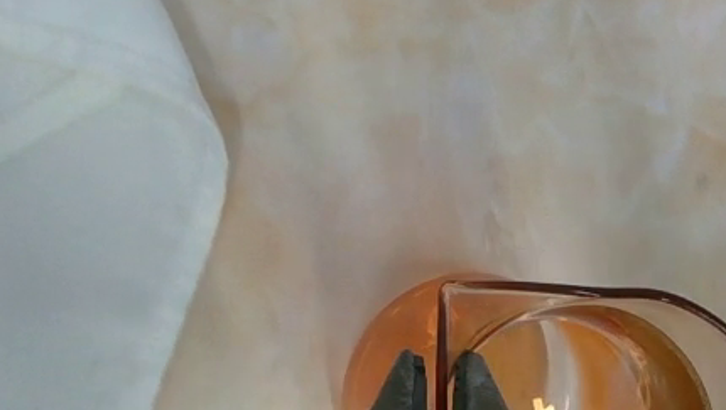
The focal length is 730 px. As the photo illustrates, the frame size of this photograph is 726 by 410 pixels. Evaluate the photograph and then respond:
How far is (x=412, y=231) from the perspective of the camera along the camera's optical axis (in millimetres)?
257

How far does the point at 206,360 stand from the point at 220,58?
9.8 cm

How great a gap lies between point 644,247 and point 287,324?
140 millimetres

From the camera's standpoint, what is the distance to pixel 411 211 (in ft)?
0.842

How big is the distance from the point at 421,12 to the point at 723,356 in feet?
0.521

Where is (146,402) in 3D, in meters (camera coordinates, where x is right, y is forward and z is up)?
(-0.069, 0.238, -0.064)

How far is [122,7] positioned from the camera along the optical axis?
22.5 cm

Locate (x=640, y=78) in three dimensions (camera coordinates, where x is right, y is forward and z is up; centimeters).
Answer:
(10.6, 27.4, 4.8)

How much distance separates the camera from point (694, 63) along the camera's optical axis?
0.279 metres

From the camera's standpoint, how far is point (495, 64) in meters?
0.263

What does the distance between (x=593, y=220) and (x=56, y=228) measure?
0.603 ft

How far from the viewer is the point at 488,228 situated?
0.262m

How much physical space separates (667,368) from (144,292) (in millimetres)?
160

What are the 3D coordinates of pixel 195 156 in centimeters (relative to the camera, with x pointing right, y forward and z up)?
(-5.2, 23.7, 1.5)

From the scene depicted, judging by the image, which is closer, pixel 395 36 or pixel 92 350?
pixel 92 350

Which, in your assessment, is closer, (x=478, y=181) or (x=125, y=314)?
(x=125, y=314)

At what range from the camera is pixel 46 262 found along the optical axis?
0.760 feet

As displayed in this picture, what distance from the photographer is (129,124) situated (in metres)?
0.235

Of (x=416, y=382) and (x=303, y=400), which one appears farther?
(x=303, y=400)

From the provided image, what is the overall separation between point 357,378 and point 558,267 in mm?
86

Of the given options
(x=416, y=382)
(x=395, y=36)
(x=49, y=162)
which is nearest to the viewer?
(x=416, y=382)

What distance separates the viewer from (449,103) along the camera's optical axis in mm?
260

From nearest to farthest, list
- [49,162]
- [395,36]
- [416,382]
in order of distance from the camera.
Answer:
[416,382]
[49,162]
[395,36]
